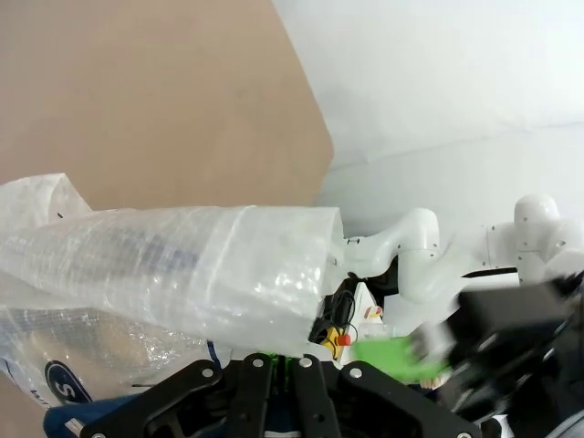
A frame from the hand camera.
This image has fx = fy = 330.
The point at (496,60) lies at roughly 70cm from the camera.
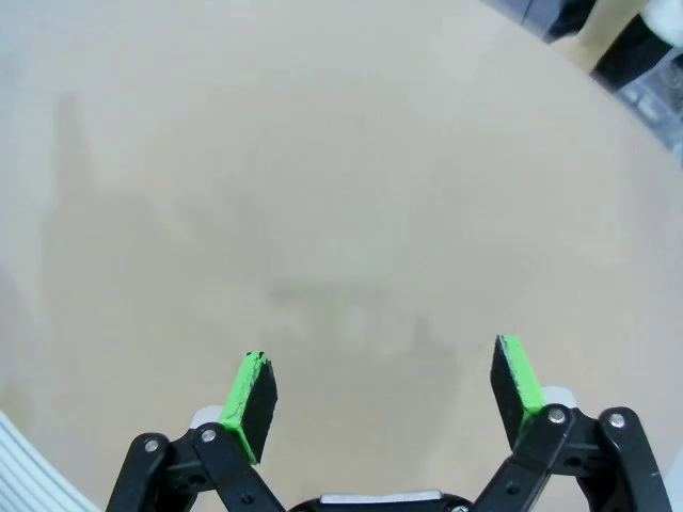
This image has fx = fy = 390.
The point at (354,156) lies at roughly 29cm from the camera.
